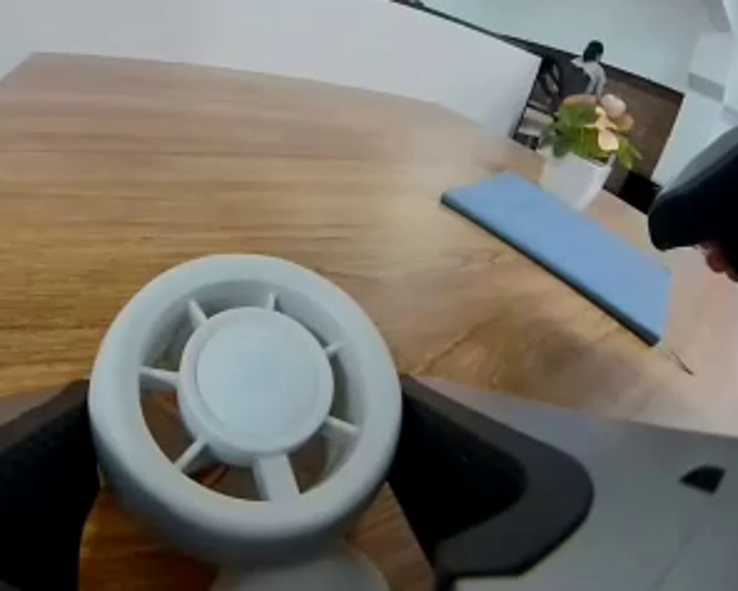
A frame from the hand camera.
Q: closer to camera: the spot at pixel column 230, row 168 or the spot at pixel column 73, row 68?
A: the spot at pixel column 230, row 168
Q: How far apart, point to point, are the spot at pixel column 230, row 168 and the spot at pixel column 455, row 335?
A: 20.5 centimeters
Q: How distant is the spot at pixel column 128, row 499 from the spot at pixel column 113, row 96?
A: 44.5 centimeters
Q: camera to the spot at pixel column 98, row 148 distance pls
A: 22.4 centimeters
